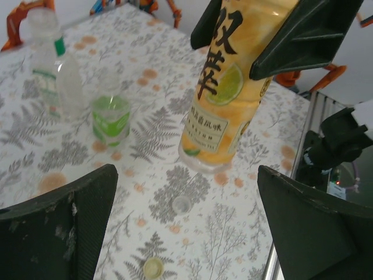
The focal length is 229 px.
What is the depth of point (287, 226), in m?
0.102
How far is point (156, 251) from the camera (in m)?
0.360
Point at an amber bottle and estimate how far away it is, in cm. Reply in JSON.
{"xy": [224, 110], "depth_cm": 19.8}
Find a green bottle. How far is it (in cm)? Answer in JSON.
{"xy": [110, 120], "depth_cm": 37.0}
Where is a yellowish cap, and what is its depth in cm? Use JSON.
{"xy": [154, 268], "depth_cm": 34.6}
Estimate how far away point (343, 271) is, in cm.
6.8
